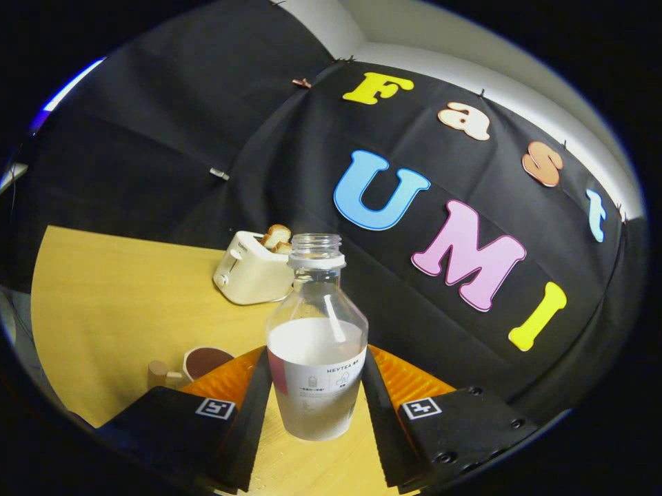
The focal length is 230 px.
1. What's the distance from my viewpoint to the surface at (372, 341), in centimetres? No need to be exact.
About 72 centimetres.
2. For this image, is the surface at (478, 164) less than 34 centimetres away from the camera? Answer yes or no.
No.
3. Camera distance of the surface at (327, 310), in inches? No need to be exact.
About 4 inches.
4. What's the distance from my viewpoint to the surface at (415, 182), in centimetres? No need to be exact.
About 73 centimetres.
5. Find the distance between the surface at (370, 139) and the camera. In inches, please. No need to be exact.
About 32 inches.
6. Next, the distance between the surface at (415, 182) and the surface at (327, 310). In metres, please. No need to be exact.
About 0.75 metres.
